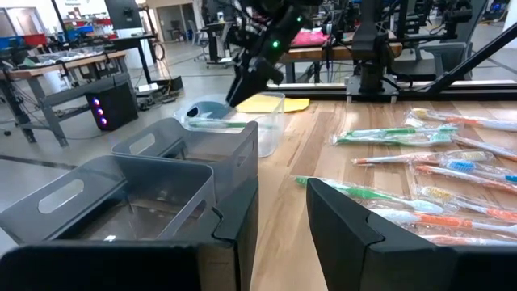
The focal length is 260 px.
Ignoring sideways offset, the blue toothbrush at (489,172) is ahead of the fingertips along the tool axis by 0.246 metres.
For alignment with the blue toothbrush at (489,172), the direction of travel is right.
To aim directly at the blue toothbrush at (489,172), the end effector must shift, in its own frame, down.
